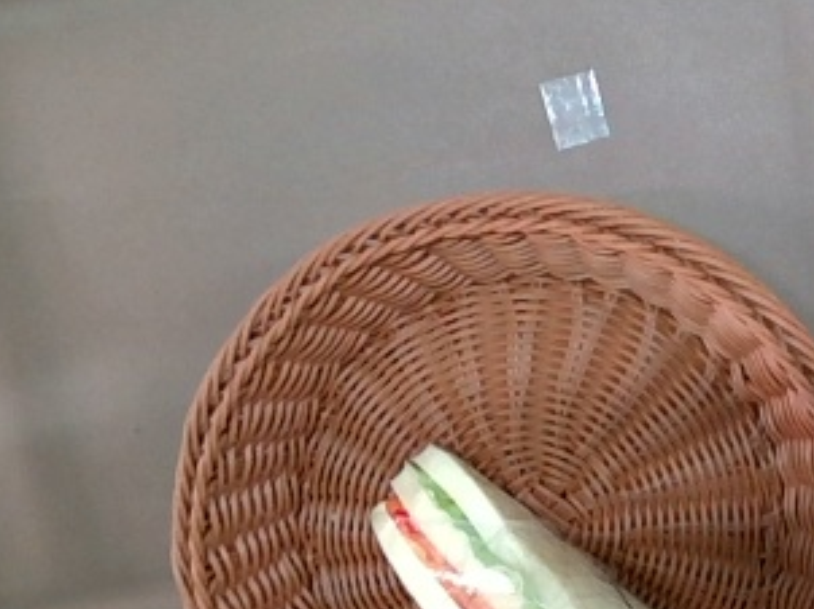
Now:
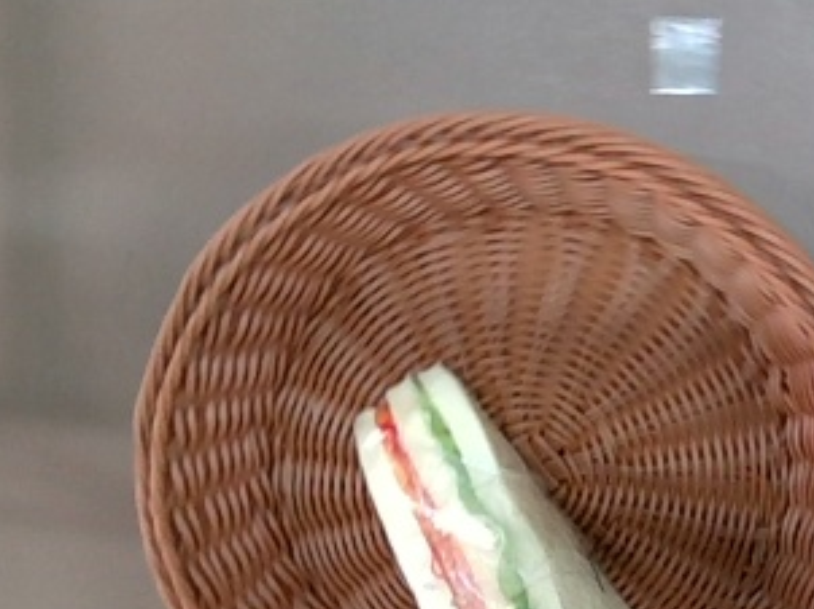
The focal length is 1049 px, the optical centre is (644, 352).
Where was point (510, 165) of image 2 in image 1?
[441, 249]
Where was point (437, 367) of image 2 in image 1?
[430, 447]
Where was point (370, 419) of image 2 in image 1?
[383, 510]
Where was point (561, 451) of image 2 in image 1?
[563, 493]
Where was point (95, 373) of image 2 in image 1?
[133, 541]
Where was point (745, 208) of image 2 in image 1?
[656, 227]
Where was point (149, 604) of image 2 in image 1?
out of view
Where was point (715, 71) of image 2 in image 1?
[604, 116]
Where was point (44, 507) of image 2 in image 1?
out of view
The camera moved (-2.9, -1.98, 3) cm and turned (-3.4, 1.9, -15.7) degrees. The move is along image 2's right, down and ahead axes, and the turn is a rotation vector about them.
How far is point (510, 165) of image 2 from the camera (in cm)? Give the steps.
Same point in image 1: (441, 249)
Lens distortion: small
With the camera's turn undone = (441, 249) rotated by (3.4, -1.9, 15.7) degrees = (448, 129)
Parallax in x = 448 − 510 = -62 px
Pixels from centre = 448 − 644 = -196 px
Depth = (focal length × move right − pixels from centre × move ahead) ÷ parallax = (1049 × (-2.9) − (-196) × 3) ÷ (-62) = (-3042.1 − (-588)) ÷ (-62) = -2454.1 ÷ (-62) = 39.6 cm
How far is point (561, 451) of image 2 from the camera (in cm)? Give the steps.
Same point in image 1: (563, 493)
Lens distortion: small
With the camera's turn undone = (563, 493) rotated by (3.4, -1.9, 15.7) degrees = (502, 399)
Parallax in x = 502 − 561 = -59 px
Pixels from centre = 502 − 644 = -142 px
Depth = (focal length × move right − pixels from centre × move ahead) ÷ parallax = (1049 × (-2.9) − (-142) × 3) ÷ (-59) = (-3042.1 − (-426)) ÷ (-59) = -2616.1 ÷ (-59) = 44.3 cm
